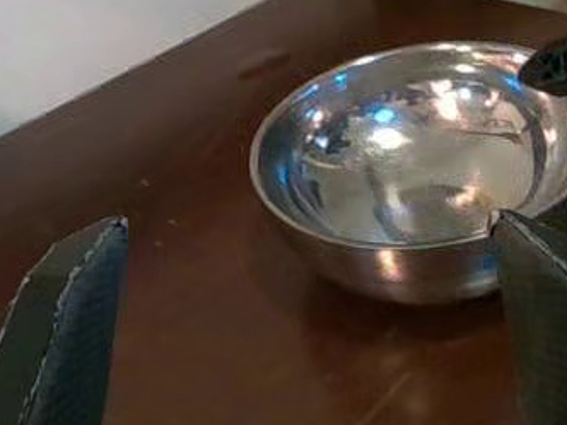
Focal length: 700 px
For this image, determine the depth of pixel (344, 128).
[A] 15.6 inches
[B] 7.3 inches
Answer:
[A]
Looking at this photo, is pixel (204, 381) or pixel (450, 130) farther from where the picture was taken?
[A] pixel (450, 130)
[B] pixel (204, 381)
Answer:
[A]
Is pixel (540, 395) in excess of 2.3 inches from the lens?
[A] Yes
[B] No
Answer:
[A]
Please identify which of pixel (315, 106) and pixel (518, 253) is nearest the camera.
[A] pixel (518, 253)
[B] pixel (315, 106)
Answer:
[A]
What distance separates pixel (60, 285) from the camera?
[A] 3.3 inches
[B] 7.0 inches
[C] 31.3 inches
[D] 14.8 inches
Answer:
[A]
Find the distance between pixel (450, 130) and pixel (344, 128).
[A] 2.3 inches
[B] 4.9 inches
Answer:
[A]
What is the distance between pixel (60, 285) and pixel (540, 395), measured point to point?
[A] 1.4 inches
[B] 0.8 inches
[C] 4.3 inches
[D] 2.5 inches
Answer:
[D]
